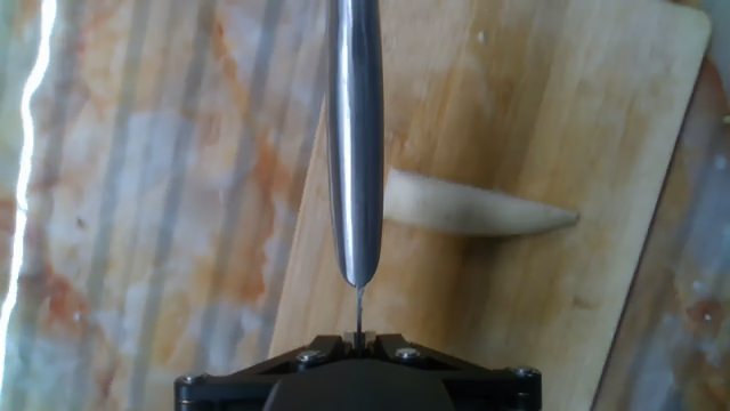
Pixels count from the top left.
The image puts the knife at x=355, y=136 at a depth of fourteen centimetres.
From the lens, the white radish at x=473, y=210 is about thirty-two centimetres away.
The distance between the lens and the spot at pixel x=354, y=208 is fifteen centimetres.
The camera is separated from the spot at pixel x=319, y=177 by thirty-four centimetres.
In this photo, of the spot at pixel x=670, y=387 and the spot at pixel x=203, y=62, the one closer to the camera is the spot at pixel x=203, y=62.
